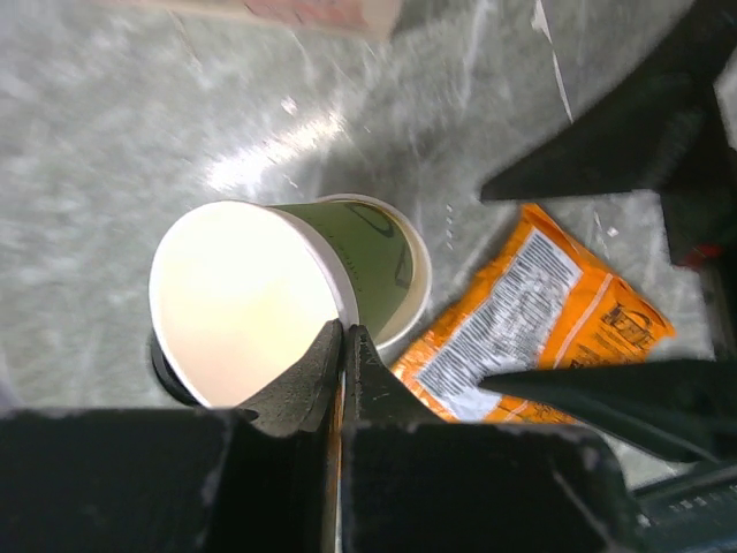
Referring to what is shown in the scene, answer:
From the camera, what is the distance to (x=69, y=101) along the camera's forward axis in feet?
1.018

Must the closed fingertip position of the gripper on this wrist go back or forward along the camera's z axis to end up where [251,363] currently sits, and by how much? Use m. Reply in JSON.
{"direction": "forward", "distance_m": 0.038}

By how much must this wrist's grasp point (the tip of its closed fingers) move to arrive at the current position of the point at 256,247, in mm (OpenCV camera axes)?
(-39, -31, 34)

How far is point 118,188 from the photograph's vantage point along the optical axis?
0.330 metres

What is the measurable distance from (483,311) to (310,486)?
11.31 inches

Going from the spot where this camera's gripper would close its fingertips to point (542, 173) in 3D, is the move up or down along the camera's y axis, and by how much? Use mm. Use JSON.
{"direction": "up", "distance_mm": 63}

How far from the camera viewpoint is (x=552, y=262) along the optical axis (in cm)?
32.4

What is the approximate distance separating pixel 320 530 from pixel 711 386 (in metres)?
0.102

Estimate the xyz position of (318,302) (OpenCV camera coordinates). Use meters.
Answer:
(-0.022, 0.010, 0.200)

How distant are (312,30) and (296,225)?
0.692 ft

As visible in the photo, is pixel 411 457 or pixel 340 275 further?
pixel 340 275

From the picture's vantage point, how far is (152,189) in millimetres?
331

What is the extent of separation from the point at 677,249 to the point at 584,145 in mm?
59

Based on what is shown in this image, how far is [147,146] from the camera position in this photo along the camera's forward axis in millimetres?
321

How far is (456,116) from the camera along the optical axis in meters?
0.316

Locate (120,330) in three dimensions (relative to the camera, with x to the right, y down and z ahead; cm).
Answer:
(-20.3, 4.2, 36.8)

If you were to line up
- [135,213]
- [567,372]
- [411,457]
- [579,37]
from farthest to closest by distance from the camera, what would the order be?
[135,213] > [579,37] > [567,372] > [411,457]

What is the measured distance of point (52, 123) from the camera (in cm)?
31.5

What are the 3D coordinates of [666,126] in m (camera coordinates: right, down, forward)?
(0.111, -0.057, 0.166)

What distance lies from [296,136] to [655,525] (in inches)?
19.52

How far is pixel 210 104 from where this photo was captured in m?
0.312

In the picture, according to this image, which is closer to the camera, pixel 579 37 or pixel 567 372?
pixel 567 372

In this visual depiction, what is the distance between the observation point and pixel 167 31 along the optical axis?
0.973 ft

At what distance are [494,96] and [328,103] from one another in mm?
115

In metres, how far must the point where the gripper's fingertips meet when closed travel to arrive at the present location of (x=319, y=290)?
0.055

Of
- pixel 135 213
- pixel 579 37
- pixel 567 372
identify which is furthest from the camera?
pixel 135 213

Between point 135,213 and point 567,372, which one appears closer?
point 567,372
